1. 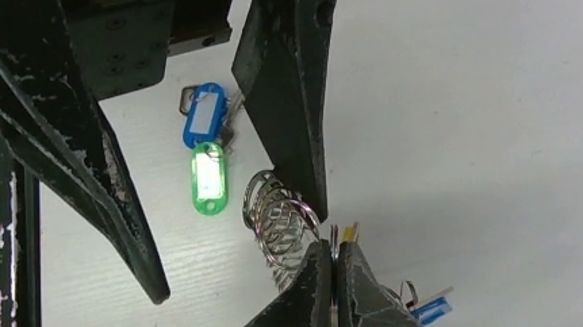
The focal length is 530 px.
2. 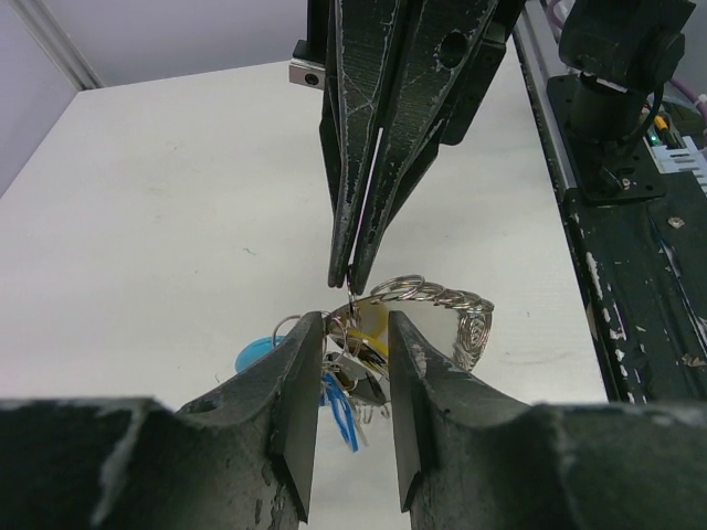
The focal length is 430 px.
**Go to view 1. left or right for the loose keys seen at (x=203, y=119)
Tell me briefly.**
Looks like left.

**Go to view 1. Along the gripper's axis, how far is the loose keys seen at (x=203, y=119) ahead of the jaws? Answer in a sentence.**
The loose keys seen at (x=203, y=119) are 17.7 centimeters ahead.

